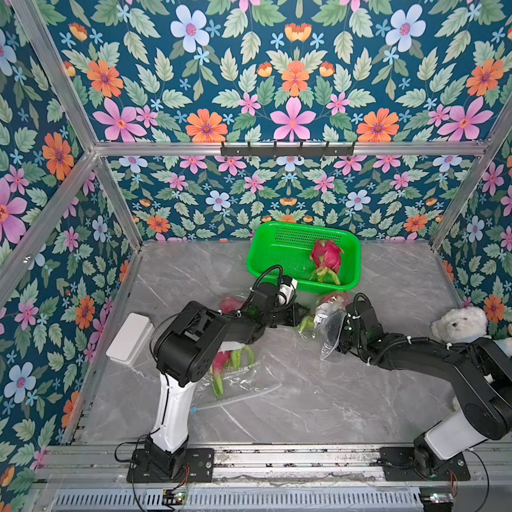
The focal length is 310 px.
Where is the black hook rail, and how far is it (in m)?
(299, 151), 0.932 m
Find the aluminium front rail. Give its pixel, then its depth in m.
(72, 478), 0.742 m
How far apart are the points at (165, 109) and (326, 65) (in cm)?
44.3
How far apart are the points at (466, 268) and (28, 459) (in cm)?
136.6
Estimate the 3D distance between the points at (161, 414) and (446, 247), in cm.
113.0
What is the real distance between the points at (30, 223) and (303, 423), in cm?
82.7
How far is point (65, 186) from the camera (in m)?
0.822
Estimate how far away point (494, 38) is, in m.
0.746
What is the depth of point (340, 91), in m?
0.834
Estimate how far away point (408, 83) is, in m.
0.819
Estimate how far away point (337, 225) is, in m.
1.192
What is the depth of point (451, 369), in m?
0.482
